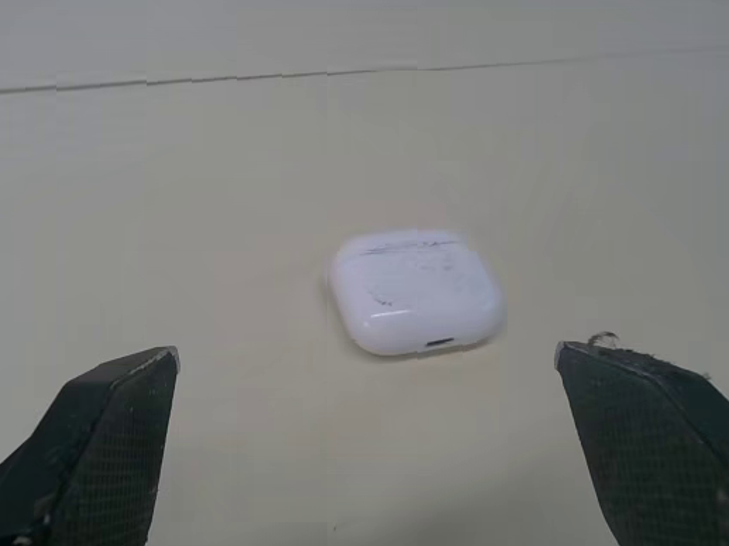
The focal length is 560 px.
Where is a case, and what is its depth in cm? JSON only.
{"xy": [418, 294], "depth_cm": 15.8}
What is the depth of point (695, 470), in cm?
6.5
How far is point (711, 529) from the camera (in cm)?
6.2
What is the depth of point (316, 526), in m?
0.118
